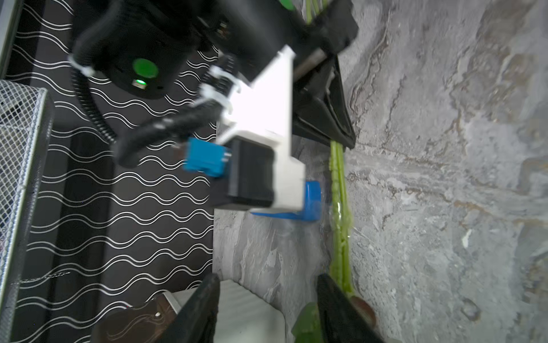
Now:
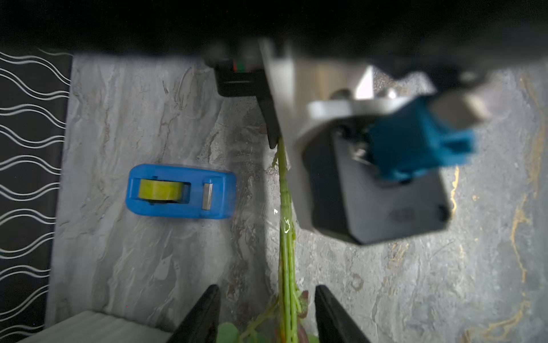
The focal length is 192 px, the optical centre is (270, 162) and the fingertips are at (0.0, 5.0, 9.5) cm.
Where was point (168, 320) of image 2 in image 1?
[278, 301]
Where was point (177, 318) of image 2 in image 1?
[283, 300]
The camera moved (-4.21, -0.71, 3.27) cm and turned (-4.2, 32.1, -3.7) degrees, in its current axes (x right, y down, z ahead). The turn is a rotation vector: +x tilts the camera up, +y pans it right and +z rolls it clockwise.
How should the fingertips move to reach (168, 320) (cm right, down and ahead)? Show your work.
Same point in image 1: (278, 301)
Lens distortion: small, but non-square pixels can throw off triangulation
Depth by eye ≈ 24.4 cm
Right of the camera ≈ -13.0 cm
Down from the camera ≈ 18.9 cm
From the fingertips = (right, down, depth) − fingertips = (-13.0, 18.9, 24.4) − (0.0, 5.0, 9.5) = (-13.0, 13.9, 14.9) cm
Is that point where the fingertips would close? no
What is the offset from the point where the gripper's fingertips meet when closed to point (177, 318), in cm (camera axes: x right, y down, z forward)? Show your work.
Same point in image 1: (283, 300)
Lens distortion: small
With the camera's turn undone = (283, 300) rotated by (4.2, -32.1, 3.7) degrees = (159, 294)
Shift in y = 294 − 318 = -24 px
Pixels from centre = 294 − 162 = 132 px
Depth = (focal length × move down − pixels from centre × move ahead) ÷ shift = (192 × (-0.71) − 132 × 3.27) ÷ (-24) = (-136.32 − 431.64) ÷ (-24) = -567.96 ÷ (-24) = 23.7 cm
Right of the camera ≈ -11.5 cm
Down from the camera ≈ 18.1 cm
From the fingertips = (right, down, depth) − fingertips = (-11.5, 18.1, 23.7) − (0.0, 5.0, 9.5) = (-11.5, 13.1, 14.2) cm
Is that point where the fingertips would close? no
